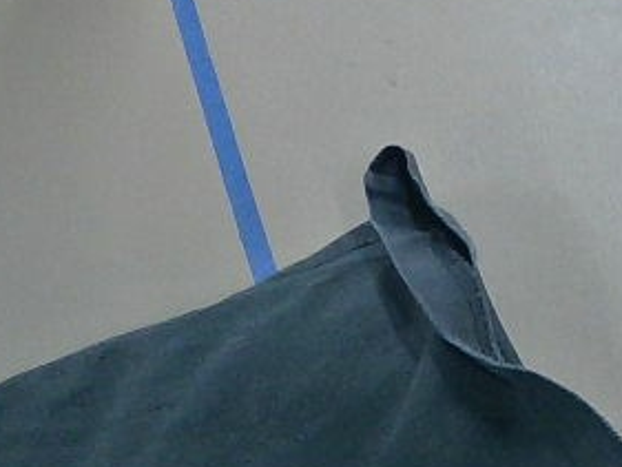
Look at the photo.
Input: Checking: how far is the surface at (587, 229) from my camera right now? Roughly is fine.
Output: 36 cm or so.
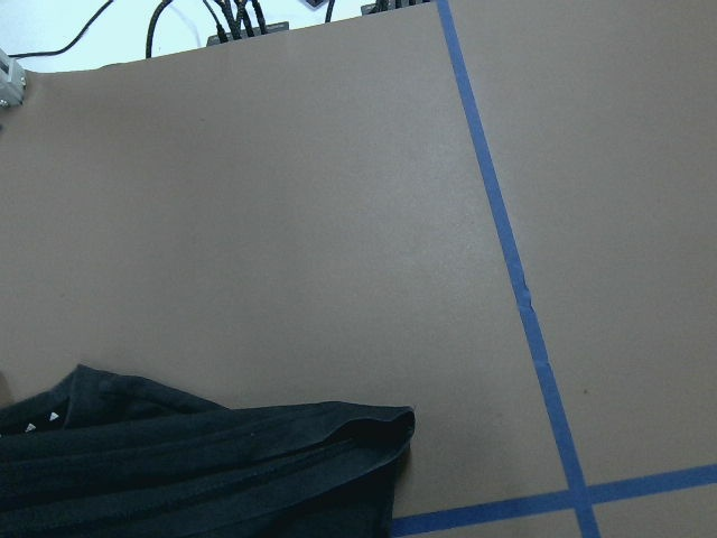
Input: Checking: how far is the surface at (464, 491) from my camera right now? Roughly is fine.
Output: 31 cm or so.
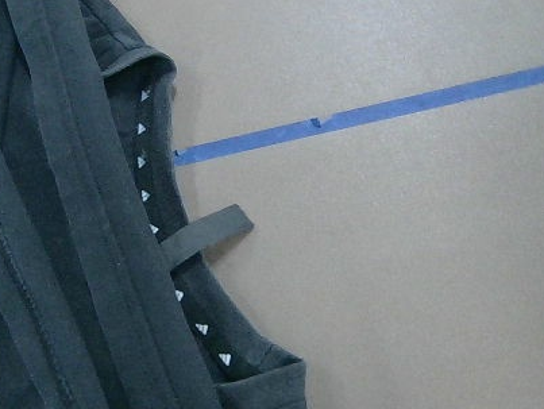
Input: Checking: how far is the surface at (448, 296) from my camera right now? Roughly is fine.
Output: 29 cm or so.
